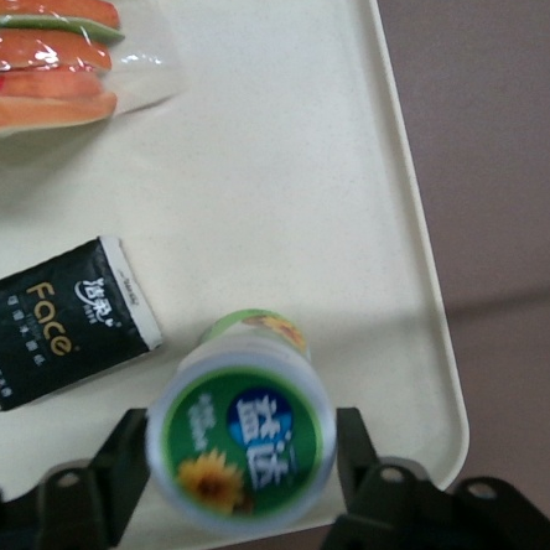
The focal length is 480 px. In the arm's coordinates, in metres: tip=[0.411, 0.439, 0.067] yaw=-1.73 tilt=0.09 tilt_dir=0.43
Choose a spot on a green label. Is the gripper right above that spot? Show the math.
Green label: pixel (242, 440)
Spot straight below the gripper: (246, 424)
Offset right in the image ≈ 0.002 m
Offset up in the image ≈ 0.005 m (measured in the arm's xy plane; from this camera angle, the point appears below the landing spot)
Image right, in the arm's axes = (cos(yaw), sin(yaw)) = (cos(-1.73), sin(-1.73)) = (-0.159, -0.987)
Image up, in the arm's axes = (-sin(yaw), cos(yaw)) = (0.987, -0.159)
Move = offset right * image right + offset up * image up = 0.002 * (-0.159, -0.987) + 0.005 * (0.987, -0.159) = (0.005, -0.003) m
New position = tip + move = (0.411, 0.439) + (0.005, -0.003) = (0.416, 0.436) m
Length of the move = sqrt(0.005^2 + (-0.003)^2) = 0.006 m
Lined up (within 0.02 m)? 0.006 < 0.02, so yes
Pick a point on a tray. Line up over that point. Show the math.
Tray: pixel (285, 185)
Spot straight below the gripper: (246, 424)
Offset right in the image ≈ 0.012 m
Offset up in the image ≈ 0.084 m
Image right, in the arm's axes = (cos(yaw), sin(yaw)) = (cos(-1.73), sin(-1.73)) = (-0.159, -0.987)
Image up, in the arm's axes = (-sin(yaw), cos(yaw)) = (0.987, -0.159)
Move = offset right * image right + offset up * image up = 0.012 * (-0.159, -0.987) + 0.084 * (0.987, -0.159) = (0.081, -0.025) m
New position = tip + move = (0.411, 0.439) + (0.081, -0.025) = (0.492, 0.414) m
Length of the move = sqrt(0.081^2 + (-0.025)^2) = 0.085 m
Lined up to begin with (within 0.02 m)? 0.085 >= 0.02, so no
